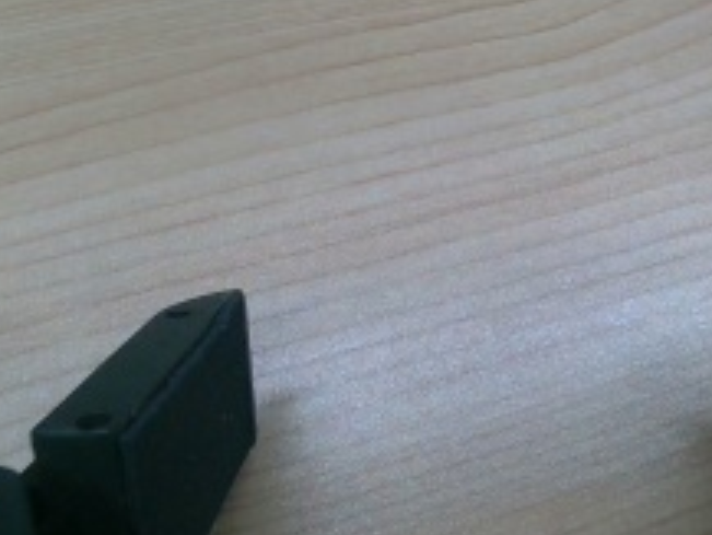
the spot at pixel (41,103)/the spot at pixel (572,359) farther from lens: spot at pixel (41,103)
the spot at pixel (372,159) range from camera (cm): 13.8
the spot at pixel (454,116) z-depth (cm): 14.2
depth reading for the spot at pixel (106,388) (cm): 7.2
